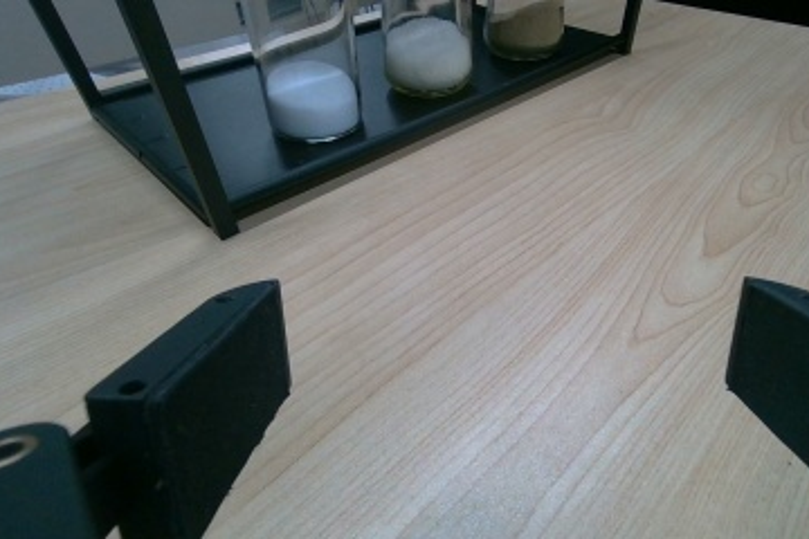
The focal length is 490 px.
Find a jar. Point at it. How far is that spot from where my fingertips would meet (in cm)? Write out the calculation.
Where the fingertips would meet: at (497, 302), depth ≈ 11.4 cm
Jar: at (428, 25), depth ≈ 31.8 cm
Forward = object depth − fingertip depth = 31.8 − 11.4 = 20.4 cm
Right of the fingertips ≈ -2.8 cm
Down from the fingertips ≈ -16.7 cm
Distance = √(forward² + right² + down²) = √(20.4² + (-2.8)² + (-16.7)²) = 26.5 cm
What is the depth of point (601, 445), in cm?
15.7
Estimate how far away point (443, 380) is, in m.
0.175
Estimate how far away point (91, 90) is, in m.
0.320
